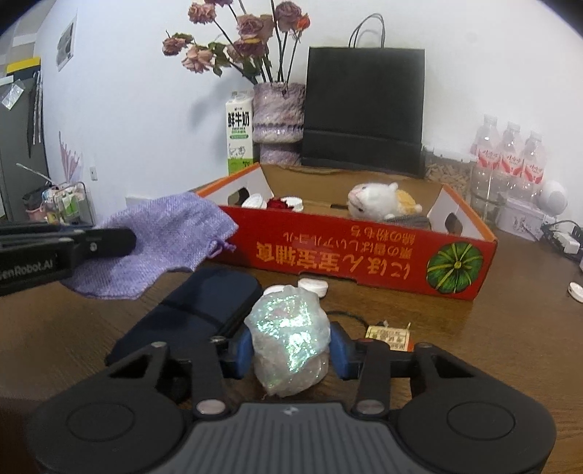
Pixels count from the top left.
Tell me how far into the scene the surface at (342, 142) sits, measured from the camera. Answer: Estimated at 0.518 m.
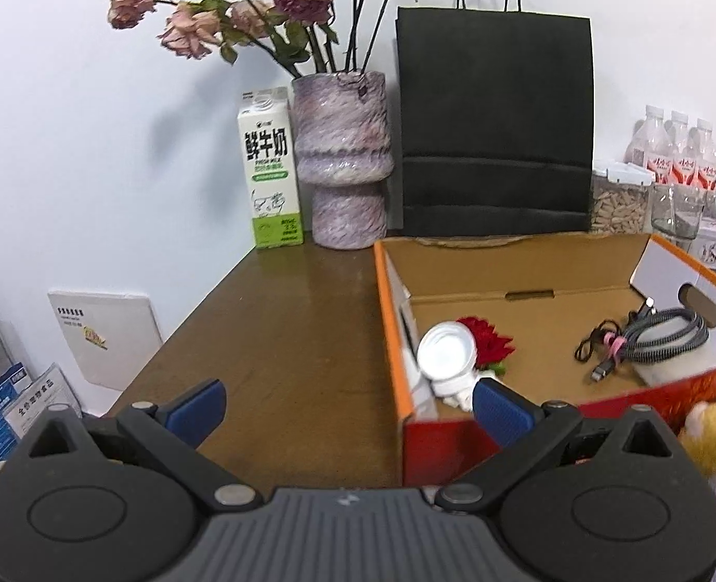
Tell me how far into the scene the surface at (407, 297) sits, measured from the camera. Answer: Estimated at 0.376 m.
